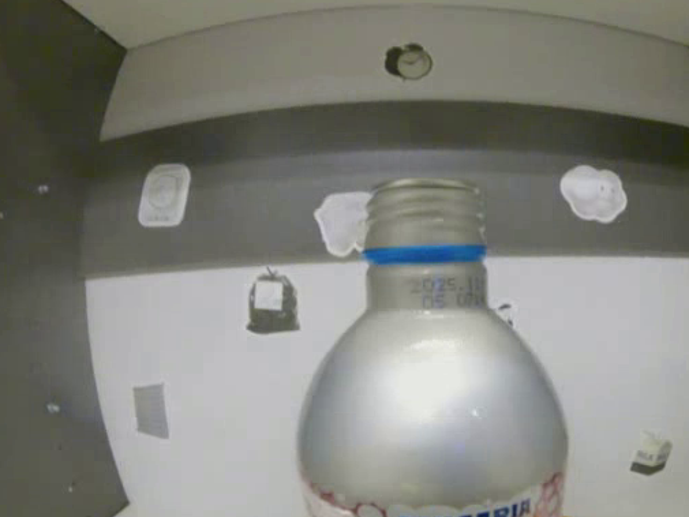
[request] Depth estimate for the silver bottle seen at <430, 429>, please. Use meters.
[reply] Roughly 0.070m.
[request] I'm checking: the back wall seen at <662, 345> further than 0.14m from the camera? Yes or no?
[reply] Yes.
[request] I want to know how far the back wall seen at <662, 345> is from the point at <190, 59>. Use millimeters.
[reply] Roughly 399mm.
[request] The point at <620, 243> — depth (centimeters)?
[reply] Roughly 23.2cm.
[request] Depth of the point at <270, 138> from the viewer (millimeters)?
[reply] Roughly 260mm.
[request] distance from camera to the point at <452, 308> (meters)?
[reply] Roughly 0.087m.
